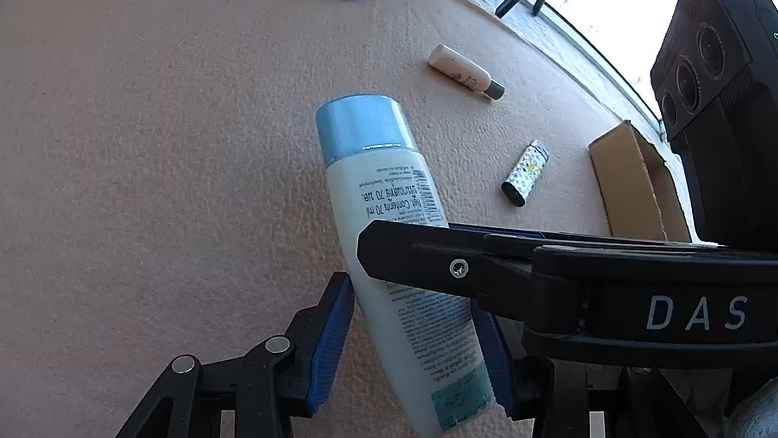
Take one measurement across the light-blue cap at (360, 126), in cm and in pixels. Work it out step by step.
Actual size ≈ 3.8 cm
Edge pixels: (318, 134), (406, 119)
Size in pixels = √((406 - 318)² + (134 - 119)²) = 89 px
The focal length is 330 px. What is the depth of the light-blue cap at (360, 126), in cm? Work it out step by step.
Distance from the camera = focal length · actual size / size in pixels = 330 · 3.8 / 89 = 14.1 cm
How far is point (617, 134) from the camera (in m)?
0.336
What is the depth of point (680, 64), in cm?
8.9
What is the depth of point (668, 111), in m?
0.112
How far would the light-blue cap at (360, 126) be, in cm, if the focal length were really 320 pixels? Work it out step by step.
Distance from the camera = focal length · actual size / size in pixels = 320 · 3.8 / 89 = 13.7 cm
